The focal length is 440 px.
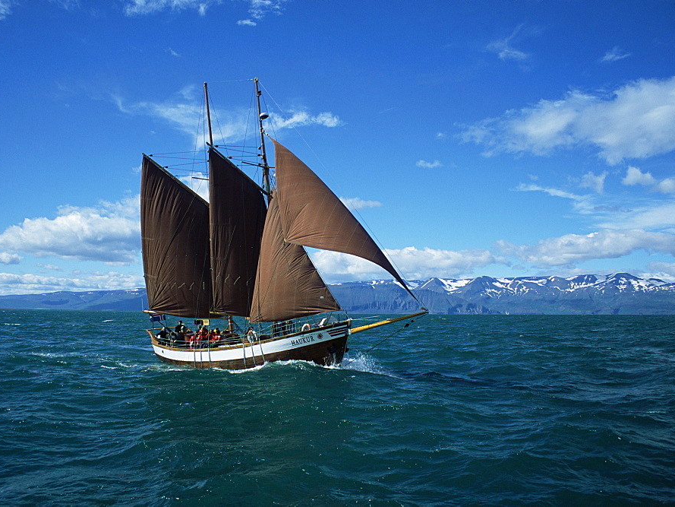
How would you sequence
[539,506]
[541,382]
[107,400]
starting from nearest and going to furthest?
[539,506], [107,400], [541,382]

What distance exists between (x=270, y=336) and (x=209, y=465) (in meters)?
15.7

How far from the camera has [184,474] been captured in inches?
488

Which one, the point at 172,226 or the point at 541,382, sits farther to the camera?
the point at 172,226

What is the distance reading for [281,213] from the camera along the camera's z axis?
1051 inches

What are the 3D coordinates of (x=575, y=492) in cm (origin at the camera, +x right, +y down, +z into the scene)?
(601, 603, 1144)

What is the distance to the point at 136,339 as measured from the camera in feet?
186

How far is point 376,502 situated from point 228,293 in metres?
22.7

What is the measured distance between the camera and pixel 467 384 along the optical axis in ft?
80.4

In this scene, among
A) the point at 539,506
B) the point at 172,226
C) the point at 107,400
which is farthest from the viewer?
the point at 172,226

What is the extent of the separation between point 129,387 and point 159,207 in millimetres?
14397

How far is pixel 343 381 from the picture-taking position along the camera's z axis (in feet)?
79.1

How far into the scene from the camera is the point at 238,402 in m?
20.2

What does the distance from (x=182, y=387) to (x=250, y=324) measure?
6.24 meters

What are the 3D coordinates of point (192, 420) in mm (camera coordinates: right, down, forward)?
(-5837, 6705, 17580)

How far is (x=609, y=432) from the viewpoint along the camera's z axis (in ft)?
51.2

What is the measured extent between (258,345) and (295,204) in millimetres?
9165

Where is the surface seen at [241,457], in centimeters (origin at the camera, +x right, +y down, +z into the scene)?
(-298, 628, 1352)

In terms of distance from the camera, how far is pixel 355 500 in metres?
10.9

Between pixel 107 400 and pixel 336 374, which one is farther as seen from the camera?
pixel 336 374

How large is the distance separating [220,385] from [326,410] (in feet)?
26.4

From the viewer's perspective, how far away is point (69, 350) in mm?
40705

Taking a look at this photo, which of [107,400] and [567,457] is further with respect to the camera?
[107,400]
